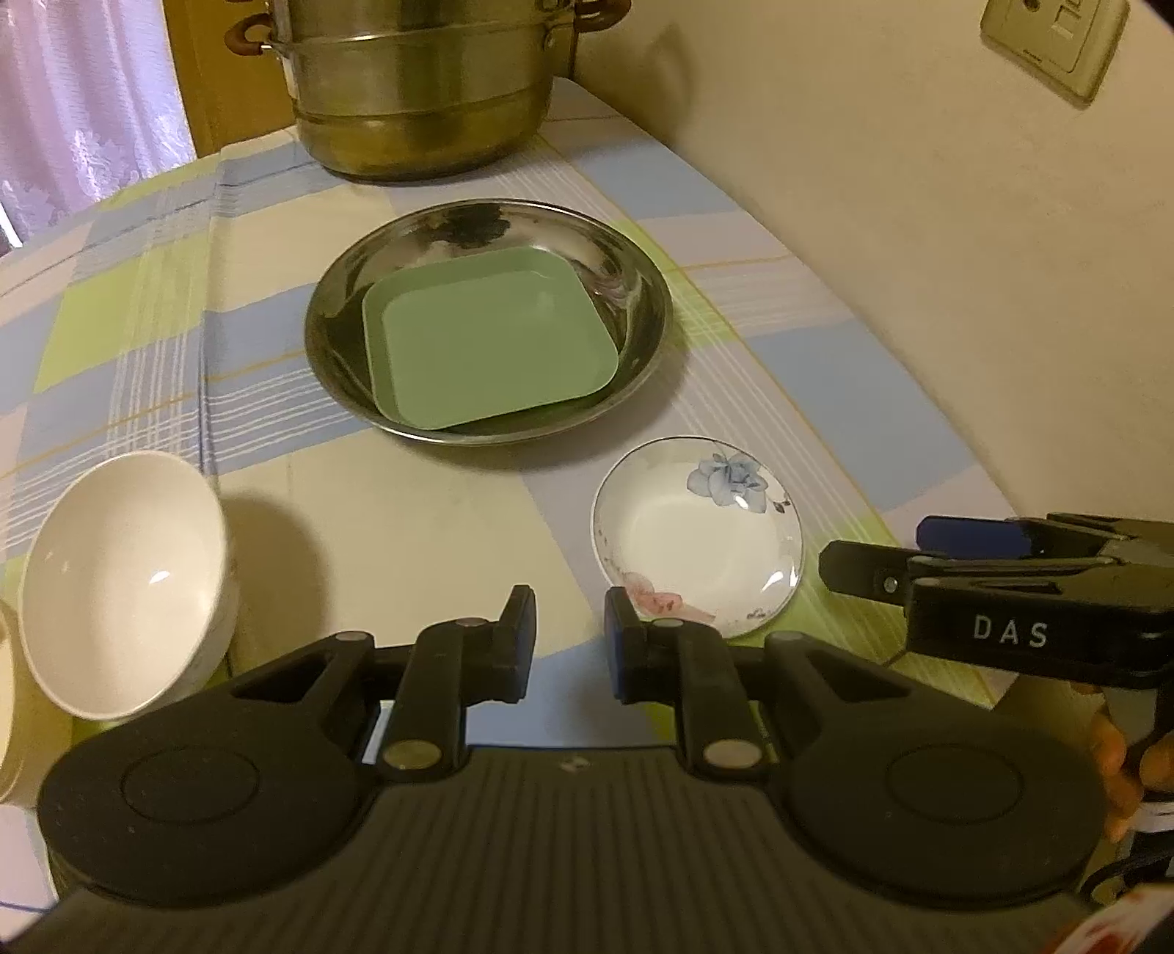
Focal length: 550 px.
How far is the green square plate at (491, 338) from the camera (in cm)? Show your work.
Actual size ≈ 14.3 cm
Edge pixels: (367, 361), (596, 309)
Apparent size = √((596 - 367)² + (361 - 309)²) = 235 px
Distance from the camera = focal length × actual size / apparent size = 550 × 14.3 / 235 = 33.5 cm
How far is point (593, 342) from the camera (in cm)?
32.2
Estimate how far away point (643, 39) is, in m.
0.481
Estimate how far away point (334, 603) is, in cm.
23.4
